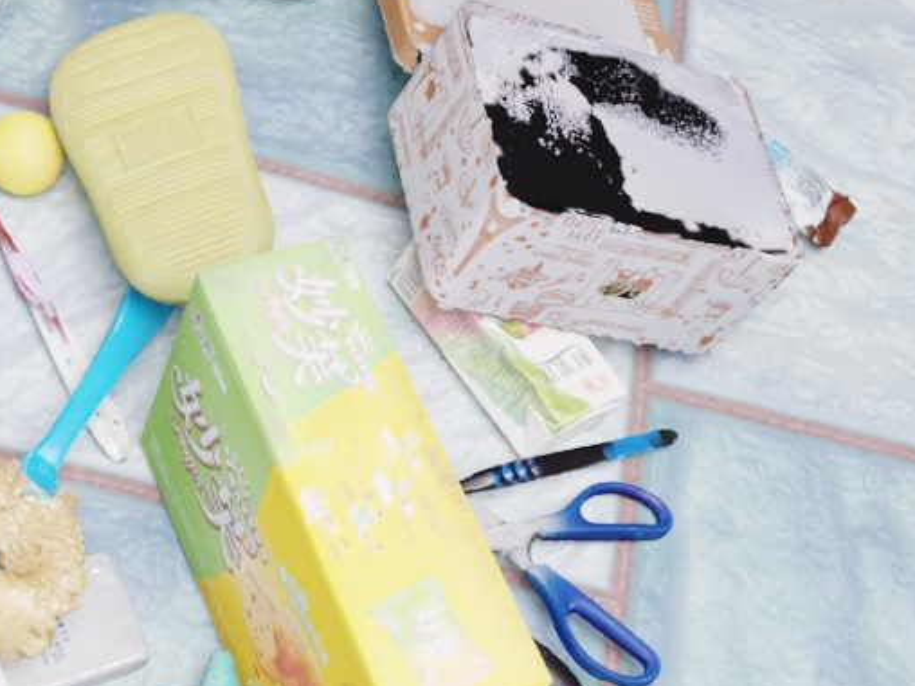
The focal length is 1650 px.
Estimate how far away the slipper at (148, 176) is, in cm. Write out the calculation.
Opposite edges: (81, 41), (185, 301)
Physical span across the line of sight ≈ 13.5 cm
Span in the image = √((185 - 81)² + (301 - 41)²) = 280 px
Distance = focal length × physical span / span in the image = 1650 × 13.5 / 280 = 79.6 cm
